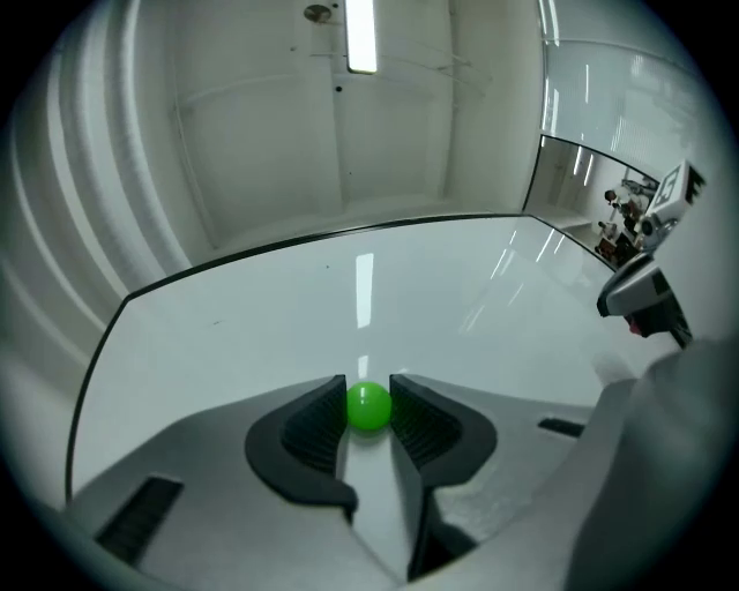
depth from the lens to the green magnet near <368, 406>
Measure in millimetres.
95 mm
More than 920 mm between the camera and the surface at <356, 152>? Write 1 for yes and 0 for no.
1
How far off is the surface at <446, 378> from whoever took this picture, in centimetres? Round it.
12 cm
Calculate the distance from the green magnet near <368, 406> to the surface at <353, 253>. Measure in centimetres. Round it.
20 cm
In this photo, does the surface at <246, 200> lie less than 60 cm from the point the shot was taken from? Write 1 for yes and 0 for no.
0
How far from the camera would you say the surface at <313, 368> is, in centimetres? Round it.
12 cm
